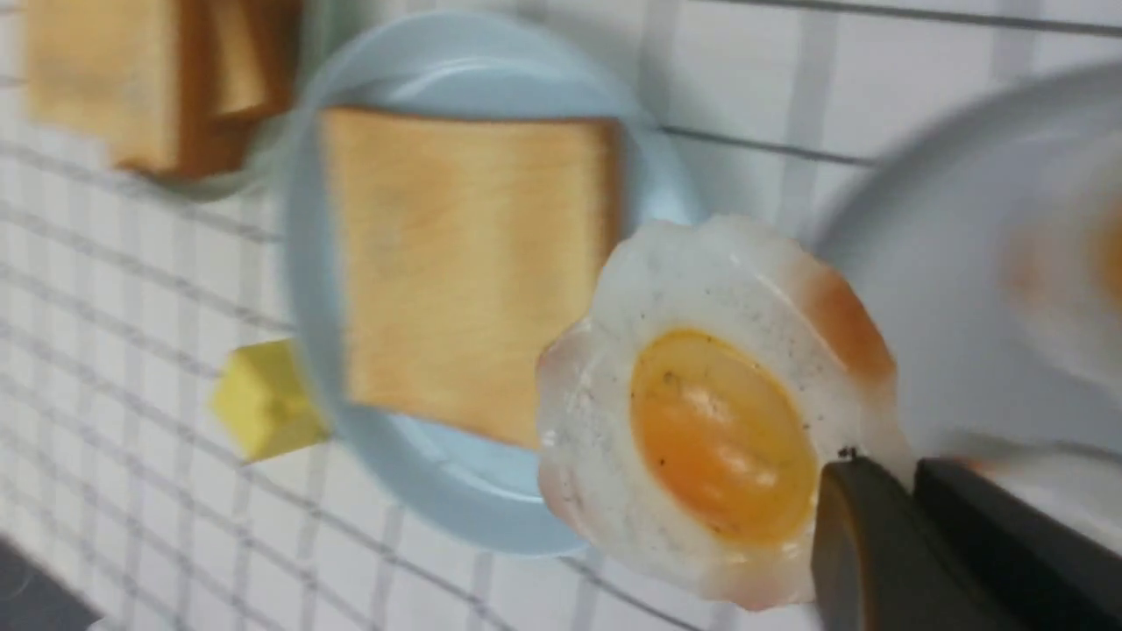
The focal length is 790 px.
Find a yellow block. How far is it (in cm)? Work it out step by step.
Position in the image: (263, 406)
Edge pixels: (240, 347), (283, 453)
Size in the image = √((283 − 240)² + (453 − 347)²) = 114 px
Real size ≈ 5.2 cm
Distance = focal length × real size / size in the image = 790 × 5.2 / 114 = 36.0 cm
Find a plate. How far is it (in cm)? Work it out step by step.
Position in the image: (917, 229)
Edge pixels: (961, 113), (961, 451)
Size in the image = 451 − 113 = 338 px
Real size ≈ 9.6 cm
Distance = focal length × real size / size in the image = 790 × 9.6 / 338 = 22.4 cm
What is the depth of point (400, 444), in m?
0.363
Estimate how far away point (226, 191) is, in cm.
40.4
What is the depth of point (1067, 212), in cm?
20.6
